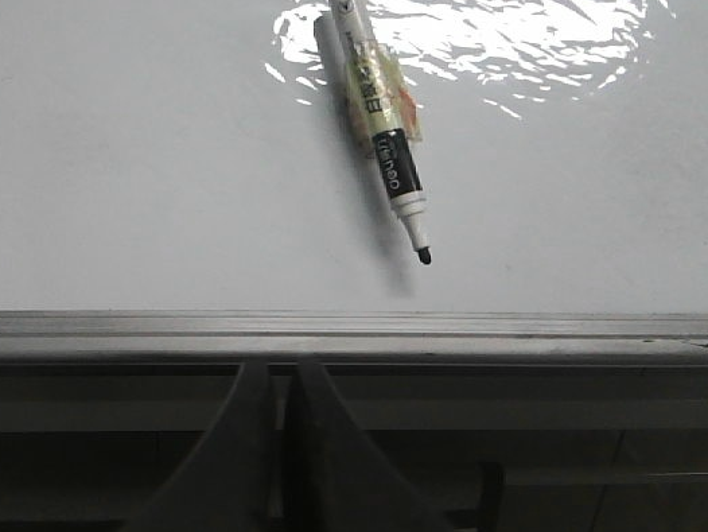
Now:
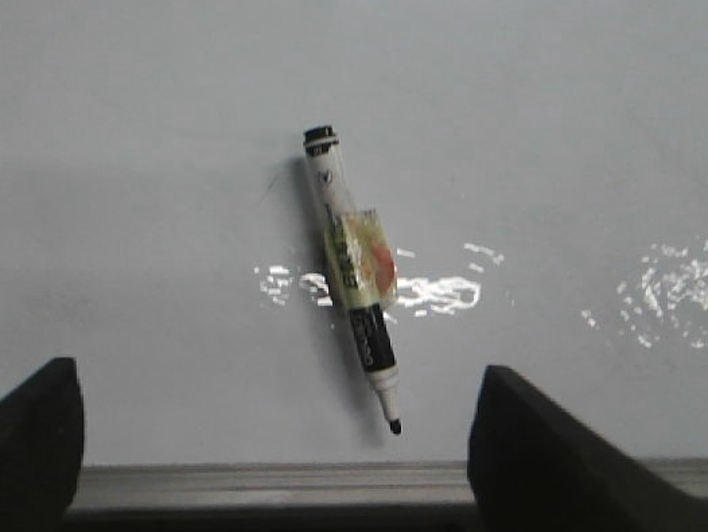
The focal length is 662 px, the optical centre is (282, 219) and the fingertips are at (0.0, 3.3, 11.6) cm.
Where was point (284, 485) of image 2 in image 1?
[304, 331]
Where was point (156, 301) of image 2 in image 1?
[176, 145]
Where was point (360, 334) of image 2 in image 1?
[384, 159]
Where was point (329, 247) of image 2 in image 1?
[350, 74]
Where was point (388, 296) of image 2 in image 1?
[410, 131]
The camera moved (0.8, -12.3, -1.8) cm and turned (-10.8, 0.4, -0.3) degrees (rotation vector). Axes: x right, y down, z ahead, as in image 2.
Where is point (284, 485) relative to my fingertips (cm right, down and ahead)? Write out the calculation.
Same point in image 1: (304, 331)
Lens distortion: small
Without the rotation = (304, 331) rotated by (10.8, -0.4, 0.3) degrees = (299, 205)
Parallax in y = 205 - 485 = -280 px
Pixels from centre = 205 - 219 = -14 px
Depth = (focal length * move down - pixels from centre * move ahead) / parallax = (662 * (-12.3) - (-14) * (-1.8)) / (-280) = (-8142.6 - 25.2) / (-280) = -8167.8 / (-280) = 29.2 cm
Right of the camera = (x - centre x) * depth / focal length = (284 - 282) * 29.2 / 662 = 0.1 cm
Down from the camera = (y - centre y) * depth / focal length = (485 - 219) * 29.2 / 662 = 11.7 cm
Offset = (right, down, depth) - fingertips = (0.1, 11.7, 29.2) - (0.0, 3.3, 11.6) = (0.1, 8.4, 17.6) cm
Would closing now pinch that exact spot? no
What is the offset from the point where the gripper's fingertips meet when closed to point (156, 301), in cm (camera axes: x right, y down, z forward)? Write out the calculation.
Same point in image 1: (176, 145)
Lens distortion: small
Without the rotation = (176, 145) rotated by (10.8, -0.4, 0.3) degrees = (168, 14)
Parallax in y = 14 - 301 = -287 px
Pixels from centre = 14 - 219 = -205 px
Depth = (focal length * move down - pixels from centre * move ahead) / parallax = (662 * (-12.3) - (-205) * (-1.8)) / (-287) = (-8142.6 - 369) / (-287) = -8511.6 / (-287) = 29.7 cm
Right of the camera = (x - centre x) * depth / focal length = (156 - 282) * 29.7 / 662 = -5.7 cm
Down from the camera = (y - centre y) * depth / focal length = (301 - 219) * 29.7 / 662 = 3.7 cm
Offset = (right, down, depth) - fingertips = (-5.7, 3.7, 29.7) - (0.0, 3.3, 11.6) = (-5.7, 0.4, 18.1) cm
Would closing now pinch that exact spot? no
